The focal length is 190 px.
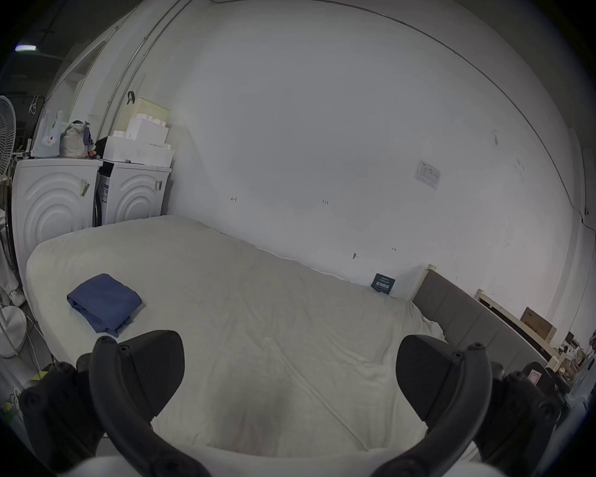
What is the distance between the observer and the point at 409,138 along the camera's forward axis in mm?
1157

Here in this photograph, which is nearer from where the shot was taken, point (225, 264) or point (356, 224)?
point (225, 264)

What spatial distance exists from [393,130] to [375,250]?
92.2 cm

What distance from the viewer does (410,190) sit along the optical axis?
122.9 cm

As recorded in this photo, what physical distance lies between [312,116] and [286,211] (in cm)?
73.9

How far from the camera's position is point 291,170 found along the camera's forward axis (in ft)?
4.250

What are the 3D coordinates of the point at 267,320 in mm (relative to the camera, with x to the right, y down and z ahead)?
(-102, 280, 605)

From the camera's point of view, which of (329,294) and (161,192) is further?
(161,192)

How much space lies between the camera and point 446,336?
29.32 inches

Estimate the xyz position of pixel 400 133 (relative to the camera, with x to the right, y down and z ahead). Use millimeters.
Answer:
(765, -787, 1161)

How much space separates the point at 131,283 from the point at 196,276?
26.4 cm

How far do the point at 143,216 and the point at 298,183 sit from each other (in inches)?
46.88

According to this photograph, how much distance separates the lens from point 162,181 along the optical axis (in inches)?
47.62

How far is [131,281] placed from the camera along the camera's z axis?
473 mm

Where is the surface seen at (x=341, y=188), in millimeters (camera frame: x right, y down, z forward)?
(308, -352, 1284)

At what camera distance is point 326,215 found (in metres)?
1.326

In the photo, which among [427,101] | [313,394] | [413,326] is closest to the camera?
[313,394]

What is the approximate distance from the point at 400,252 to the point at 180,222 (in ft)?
5.328

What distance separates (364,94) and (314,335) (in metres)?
1.599

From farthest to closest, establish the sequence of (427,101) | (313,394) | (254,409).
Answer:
(427,101), (313,394), (254,409)

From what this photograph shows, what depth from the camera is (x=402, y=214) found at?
1.267 meters

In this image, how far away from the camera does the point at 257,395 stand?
1.086ft

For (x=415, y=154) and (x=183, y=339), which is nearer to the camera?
(x=183, y=339)
